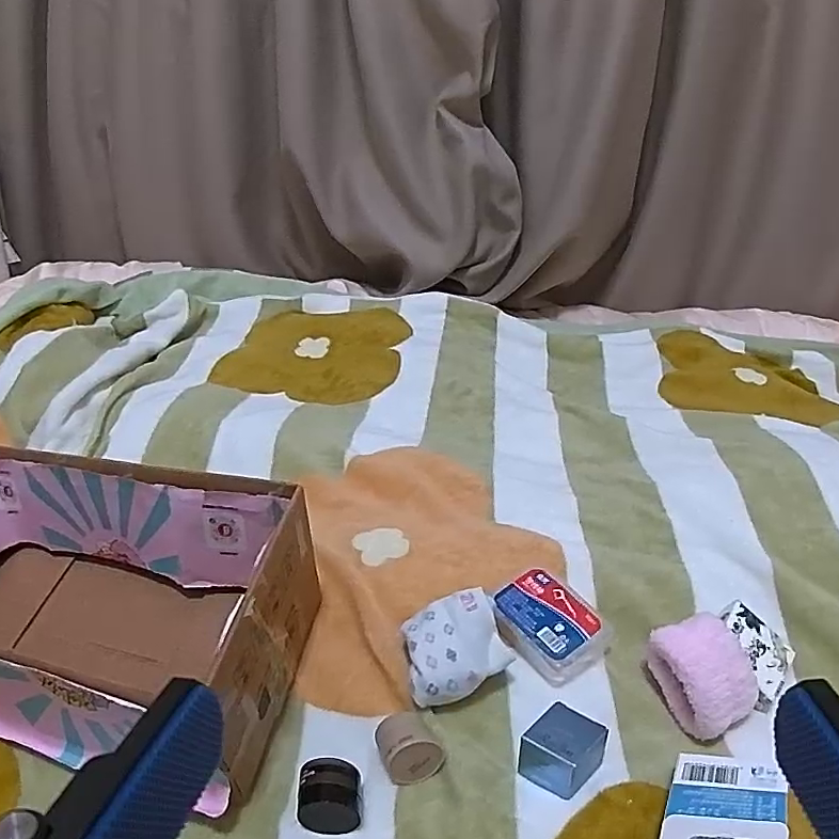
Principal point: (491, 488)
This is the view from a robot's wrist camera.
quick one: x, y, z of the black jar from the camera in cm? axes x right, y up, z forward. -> (-8.5, -15.5, 30.9)
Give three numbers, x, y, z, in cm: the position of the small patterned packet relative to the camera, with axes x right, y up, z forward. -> (17.8, -9.4, 40.5)
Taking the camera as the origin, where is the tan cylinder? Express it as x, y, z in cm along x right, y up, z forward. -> (-4.4, -13.7, 33.6)
